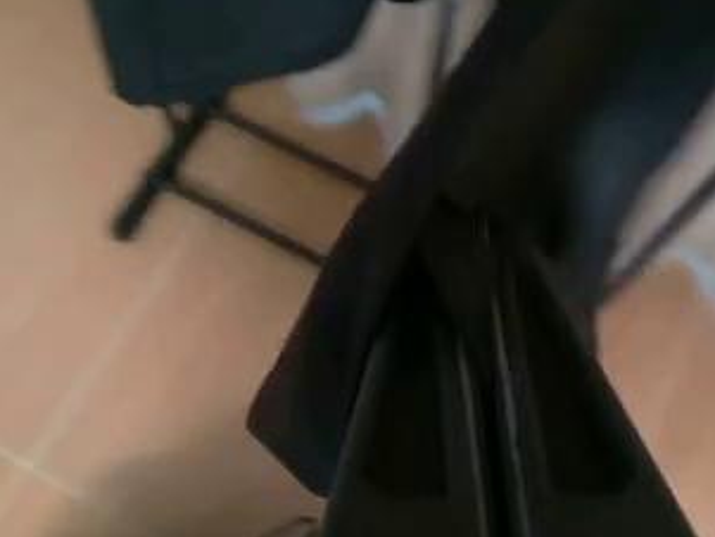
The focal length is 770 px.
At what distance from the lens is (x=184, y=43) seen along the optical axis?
69.2 cm

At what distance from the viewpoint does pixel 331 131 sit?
1.481m

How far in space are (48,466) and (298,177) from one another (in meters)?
0.645

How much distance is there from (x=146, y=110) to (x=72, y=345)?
1.551ft

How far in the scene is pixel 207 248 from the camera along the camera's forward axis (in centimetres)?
139.0

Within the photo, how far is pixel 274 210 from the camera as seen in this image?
55.85 inches

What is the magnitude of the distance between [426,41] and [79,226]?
0.711 meters

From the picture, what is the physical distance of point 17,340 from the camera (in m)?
1.316

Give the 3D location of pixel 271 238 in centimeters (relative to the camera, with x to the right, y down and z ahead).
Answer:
(-14.8, -5.2, 139.1)

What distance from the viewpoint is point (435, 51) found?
108.7 cm

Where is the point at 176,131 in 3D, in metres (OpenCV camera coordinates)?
(-0.326, -0.249, 1.442)

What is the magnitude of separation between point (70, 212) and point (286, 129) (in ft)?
1.366

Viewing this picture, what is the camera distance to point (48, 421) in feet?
4.158

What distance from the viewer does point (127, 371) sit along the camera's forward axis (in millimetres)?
1303

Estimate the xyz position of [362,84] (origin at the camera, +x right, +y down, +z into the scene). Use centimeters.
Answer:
(1.2, -33.0, 140.0)

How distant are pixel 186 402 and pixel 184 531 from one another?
0.665 ft

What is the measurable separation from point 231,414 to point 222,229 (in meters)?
0.335

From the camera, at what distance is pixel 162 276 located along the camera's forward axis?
1367mm
